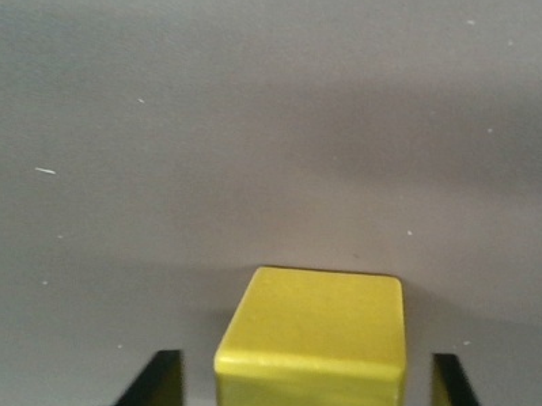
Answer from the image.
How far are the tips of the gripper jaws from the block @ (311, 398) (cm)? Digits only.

2.6

